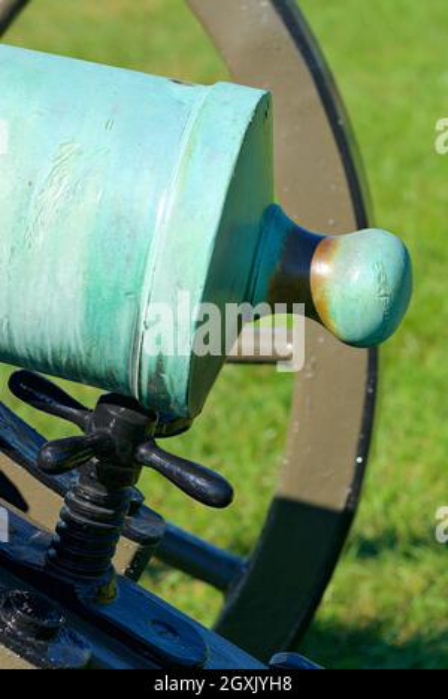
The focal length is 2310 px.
1. From the camera's point of view, is the spot at pixel (63, 338) more than 2.7m away? Return a boolean.
False
2. For this image, determine the depth of the black handle lever at (187, 475).
1.92m.
3. how far apart the black handle lever at (187, 475) and the green knob at (336, 278)
0.21m.
4. Tell me how far into the scene the green knob at (336, 278) sits, measured from the camera.
1.85m.
5. What's the depth to the spot at pixel (64, 583)?
1.98m.
